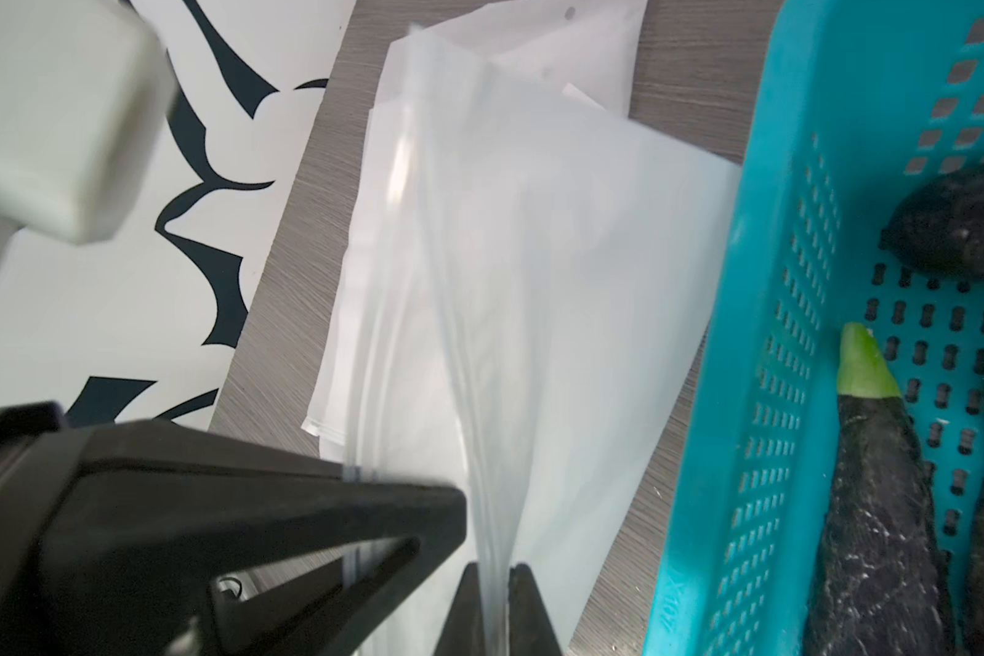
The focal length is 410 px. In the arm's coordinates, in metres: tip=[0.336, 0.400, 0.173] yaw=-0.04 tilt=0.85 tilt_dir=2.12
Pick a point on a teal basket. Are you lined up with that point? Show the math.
Teal basket: pixel (931, 74)
Going straight down, the gripper lands at: (663, 504)
Gap right in the picture ~ 0.110 m
Gap up in the picture ~ 0.142 m
Picture right, in the arm's axes = (cos(yaw), sin(yaw)) = (cos(-0.04), sin(-0.04)) = (0.999, -0.040)
Picture up, in the arm's axes = (-sin(yaw), cos(yaw)) = (0.040, 0.999)
Move = gap right * picture right + gap up * picture up = 0.110 * (0.999, -0.040) + 0.142 * (0.040, 0.999) = (0.116, 0.137) m
Target = tip + move = (0.336, 0.400) + (0.116, 0.137) = (0.452, 0.537) m
Distance to move = sqrt(0.116**2 + 0.137**2) = 0.180 m
Lined up (within 0.02 m)? 0.180 >= 0.02, so no
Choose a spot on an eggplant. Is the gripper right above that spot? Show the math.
Eggplant: pixel (877, 637)
Going straight down, the gripper lands at: (663, 504)
Gap right in the picture ~ 0.077 m
Gap up in the picture ~ -0.030 m
Picture right, in the arm's axes = (cos(yaw), sin(yaw)) = (cos(-0.04), sin(-0.04)) = (0.999, -0.040)
Picture up, in the arm's axes = (-sin(yaw), cos(yaw)) = (0.040, 0.999)
Move = gap right * picture right + gap up * picture up = 0.077 * (0.999, -0.040) + (-0.030) * (0.040, 0.999) = (0.076, -0.033) m
Target = tip + move = (0.336, 0.400) + (0.076, -0.033) = (0.412, 0.367) m
Distance to move = sqrt(0.076**2 + (-0.033)**2) = 0.083 m
Lined up (within 0.02 m)? 0.083 >= 0.02, so no
